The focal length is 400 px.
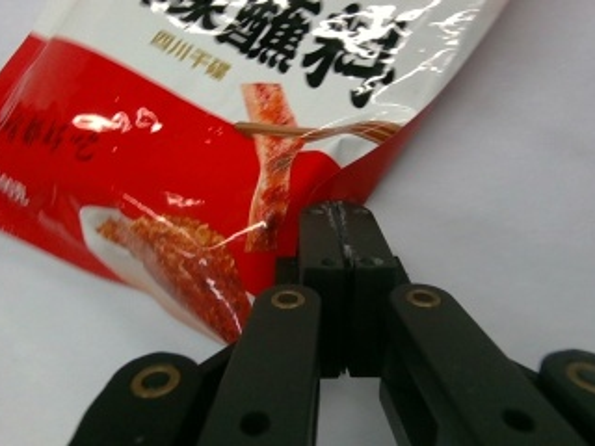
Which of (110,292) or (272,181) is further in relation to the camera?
(110,292)

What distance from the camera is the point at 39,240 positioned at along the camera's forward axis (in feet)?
0.449

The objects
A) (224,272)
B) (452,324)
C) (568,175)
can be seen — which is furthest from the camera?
(568,175)

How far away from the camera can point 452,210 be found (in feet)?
0.420

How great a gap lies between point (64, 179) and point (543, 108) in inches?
6.10

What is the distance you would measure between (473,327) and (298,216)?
49mm

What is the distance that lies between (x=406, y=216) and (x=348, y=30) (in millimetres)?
62

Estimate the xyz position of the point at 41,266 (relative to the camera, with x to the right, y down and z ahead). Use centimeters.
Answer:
(-9.1, 1.6, 14.4)

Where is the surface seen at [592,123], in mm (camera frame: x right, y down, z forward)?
(92, -31, 123)

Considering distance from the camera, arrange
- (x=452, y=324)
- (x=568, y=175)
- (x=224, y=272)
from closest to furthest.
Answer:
(x=452, y=324) < (x=224, y=272) < (x=568, y=175)

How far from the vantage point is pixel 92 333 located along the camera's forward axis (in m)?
0.136

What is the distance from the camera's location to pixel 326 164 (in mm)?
103

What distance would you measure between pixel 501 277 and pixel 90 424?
0.112 m

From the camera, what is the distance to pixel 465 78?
0.446ft

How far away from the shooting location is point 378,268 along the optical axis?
0.078 meters

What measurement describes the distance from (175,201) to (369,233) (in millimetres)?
62

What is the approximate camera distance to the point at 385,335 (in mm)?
79

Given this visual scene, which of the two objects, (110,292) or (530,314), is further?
(110,292)

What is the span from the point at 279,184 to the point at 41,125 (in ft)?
0.281

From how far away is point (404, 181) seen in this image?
134 millimetres

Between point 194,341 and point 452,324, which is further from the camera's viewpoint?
point 194,341

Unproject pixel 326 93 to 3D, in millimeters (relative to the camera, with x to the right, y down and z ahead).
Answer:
(9, -40, 125)

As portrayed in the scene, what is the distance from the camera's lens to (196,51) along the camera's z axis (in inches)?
5.22
